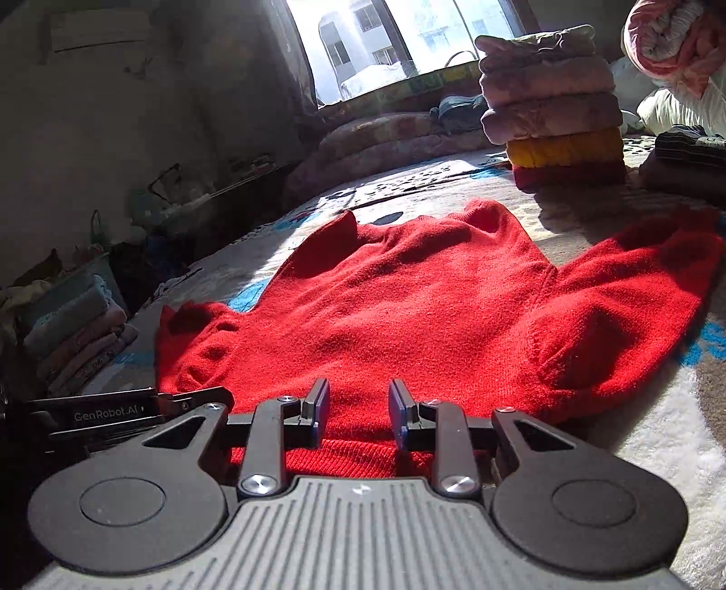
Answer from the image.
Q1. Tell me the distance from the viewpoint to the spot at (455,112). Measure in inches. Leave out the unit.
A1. 45.3

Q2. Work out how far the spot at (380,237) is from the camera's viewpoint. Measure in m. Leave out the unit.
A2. 0.456

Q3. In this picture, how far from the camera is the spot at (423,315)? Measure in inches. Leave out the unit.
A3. 9.9

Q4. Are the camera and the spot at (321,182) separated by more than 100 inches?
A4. No

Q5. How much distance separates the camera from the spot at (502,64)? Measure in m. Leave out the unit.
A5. 0.386

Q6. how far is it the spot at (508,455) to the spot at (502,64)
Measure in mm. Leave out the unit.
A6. 547

